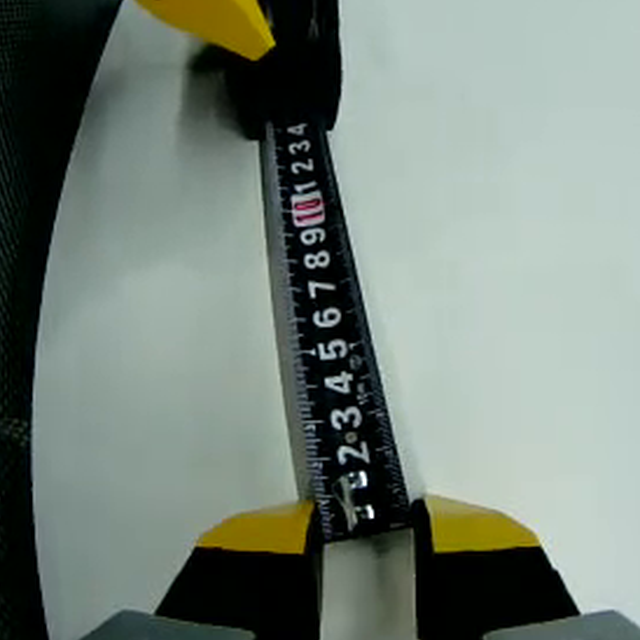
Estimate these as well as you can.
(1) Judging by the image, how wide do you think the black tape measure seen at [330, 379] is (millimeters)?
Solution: About 25 millimeters, judging by the image.
